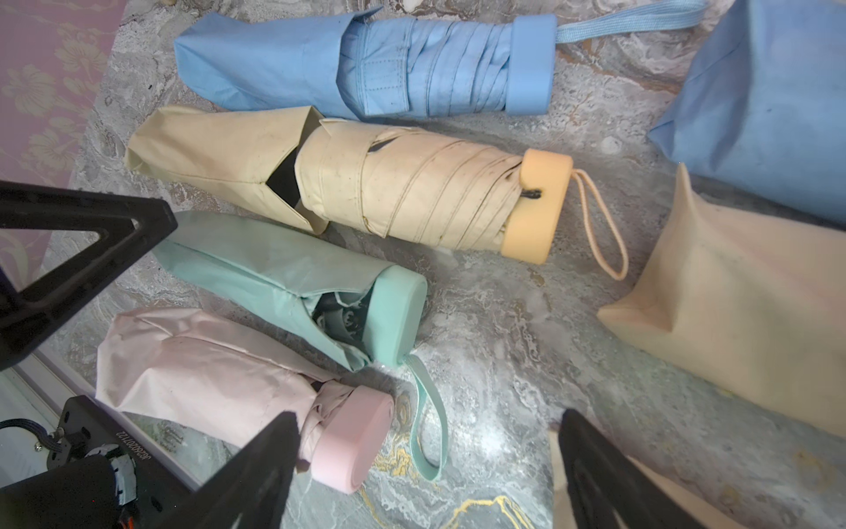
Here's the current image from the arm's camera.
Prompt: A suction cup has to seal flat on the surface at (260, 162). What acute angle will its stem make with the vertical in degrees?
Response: 12

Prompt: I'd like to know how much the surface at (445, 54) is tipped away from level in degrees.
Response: 10

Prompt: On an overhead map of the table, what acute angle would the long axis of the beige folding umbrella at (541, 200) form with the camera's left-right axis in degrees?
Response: 17

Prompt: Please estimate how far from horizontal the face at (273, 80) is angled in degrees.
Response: 56

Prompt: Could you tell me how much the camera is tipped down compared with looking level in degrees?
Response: 71

